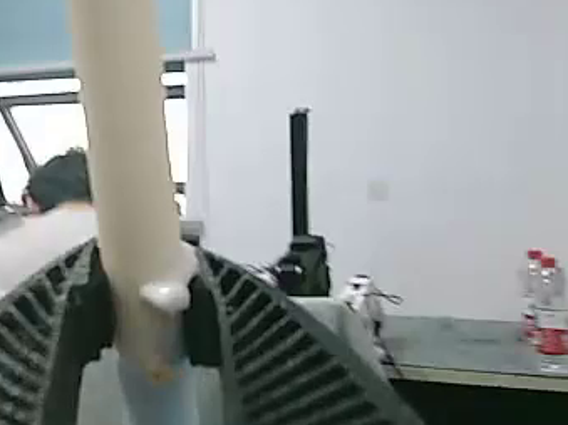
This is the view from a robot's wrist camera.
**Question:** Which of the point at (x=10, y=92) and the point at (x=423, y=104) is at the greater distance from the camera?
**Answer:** the point at (x=10, y=92)

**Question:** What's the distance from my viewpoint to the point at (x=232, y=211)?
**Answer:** 2.23 meters

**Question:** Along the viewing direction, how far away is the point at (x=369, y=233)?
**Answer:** 2.09 meters

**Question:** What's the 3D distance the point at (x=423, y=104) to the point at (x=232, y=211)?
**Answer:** 0.63 meters

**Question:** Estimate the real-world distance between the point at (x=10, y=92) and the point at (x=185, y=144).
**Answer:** 0.66 meters

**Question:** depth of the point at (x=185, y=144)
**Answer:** 2.27 meters

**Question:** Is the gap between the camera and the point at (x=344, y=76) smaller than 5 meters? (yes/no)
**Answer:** yes

